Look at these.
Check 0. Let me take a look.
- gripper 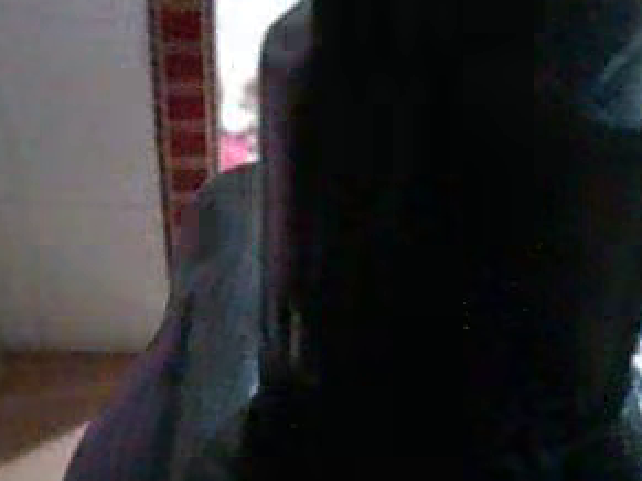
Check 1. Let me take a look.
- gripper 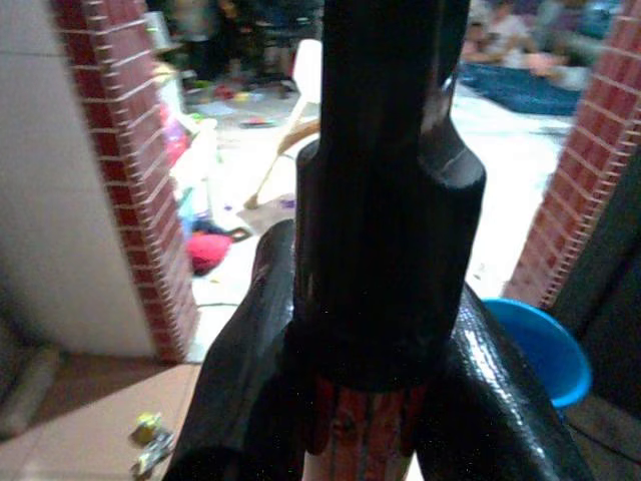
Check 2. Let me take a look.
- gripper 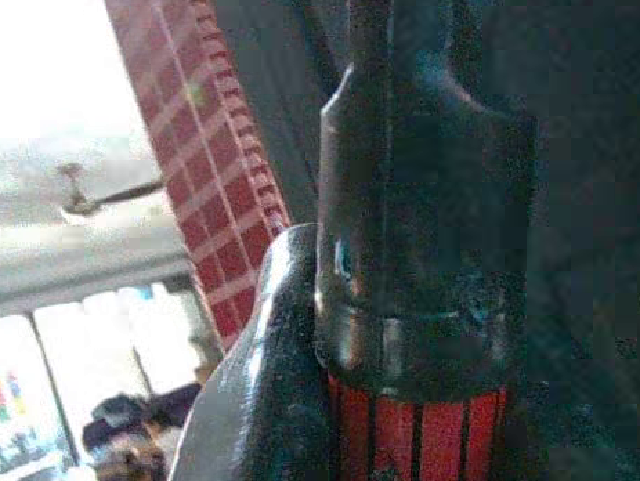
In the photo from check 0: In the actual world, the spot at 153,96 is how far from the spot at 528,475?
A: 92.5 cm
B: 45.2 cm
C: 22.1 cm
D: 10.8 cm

A

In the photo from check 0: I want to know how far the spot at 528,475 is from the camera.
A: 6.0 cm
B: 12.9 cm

A

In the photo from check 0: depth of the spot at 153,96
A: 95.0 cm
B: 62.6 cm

A

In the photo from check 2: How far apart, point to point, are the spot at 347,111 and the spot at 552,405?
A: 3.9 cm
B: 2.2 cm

A

